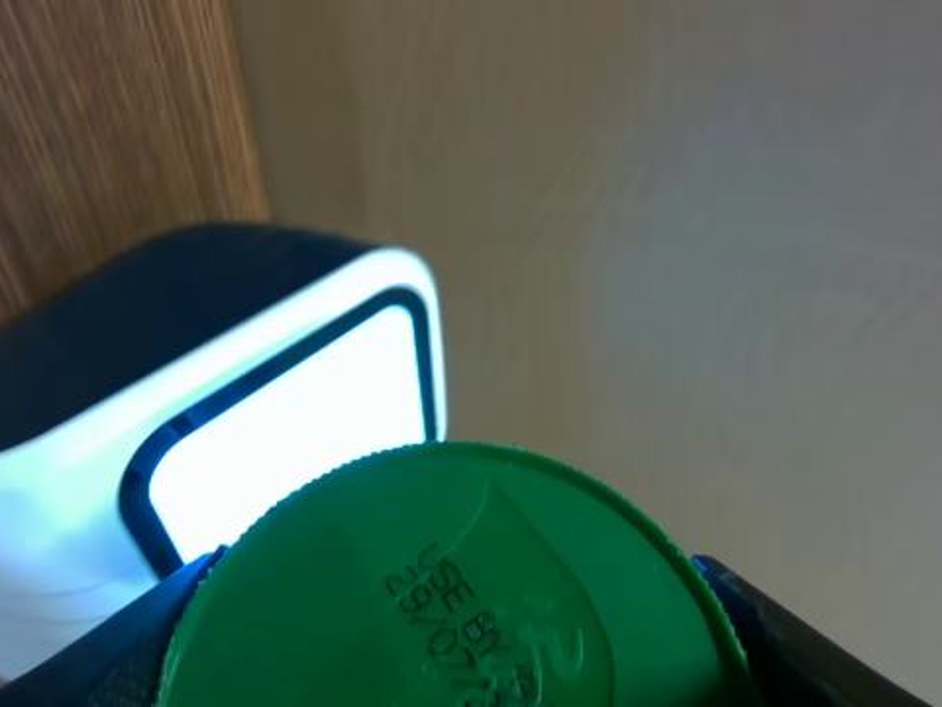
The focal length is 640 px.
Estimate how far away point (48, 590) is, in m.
0.12
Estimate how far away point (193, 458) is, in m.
0.13
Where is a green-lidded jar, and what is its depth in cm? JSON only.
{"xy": [454, 580], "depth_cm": 7.2}
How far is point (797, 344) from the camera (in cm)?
19.7
